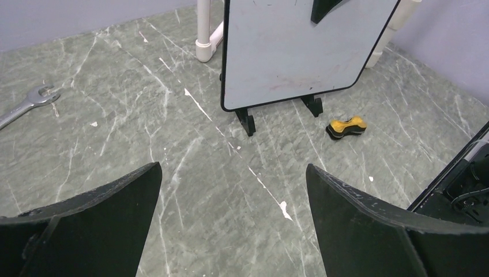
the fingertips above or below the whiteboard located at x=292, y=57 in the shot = below
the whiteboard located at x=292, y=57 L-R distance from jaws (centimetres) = 8 to the right
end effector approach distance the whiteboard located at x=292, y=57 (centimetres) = 28
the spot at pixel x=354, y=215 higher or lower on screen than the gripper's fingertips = lower
